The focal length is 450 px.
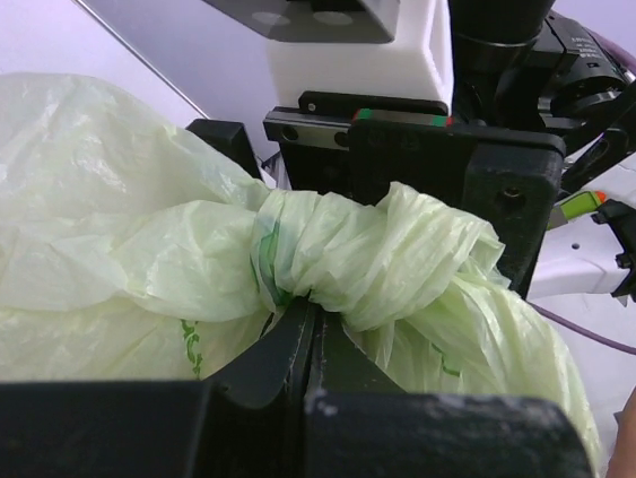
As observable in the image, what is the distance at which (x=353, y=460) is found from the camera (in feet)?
0.096

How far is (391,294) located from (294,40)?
80 millimetres

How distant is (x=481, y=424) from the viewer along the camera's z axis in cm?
3.1

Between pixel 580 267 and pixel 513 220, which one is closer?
pixel 513 220

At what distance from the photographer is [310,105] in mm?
147

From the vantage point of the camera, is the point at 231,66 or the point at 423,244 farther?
the point at 231,66

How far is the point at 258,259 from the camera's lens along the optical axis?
12.1 cm

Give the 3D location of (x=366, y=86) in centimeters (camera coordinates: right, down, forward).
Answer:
(1.5, -4.7, 13.7)

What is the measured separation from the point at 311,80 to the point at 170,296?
79 millimetres

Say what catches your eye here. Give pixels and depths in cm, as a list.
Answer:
- plastic bag (346, 261): 11.1 cm

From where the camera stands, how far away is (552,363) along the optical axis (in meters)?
0.101

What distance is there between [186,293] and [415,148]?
0.254 ft

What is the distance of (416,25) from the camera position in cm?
11.9

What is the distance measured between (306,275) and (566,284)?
0.350 m

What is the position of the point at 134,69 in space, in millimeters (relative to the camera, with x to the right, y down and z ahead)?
(-195, -180, 482)

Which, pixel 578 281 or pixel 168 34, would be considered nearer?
pixel 578 281

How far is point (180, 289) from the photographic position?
124 mm

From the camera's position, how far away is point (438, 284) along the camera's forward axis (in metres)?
0.104
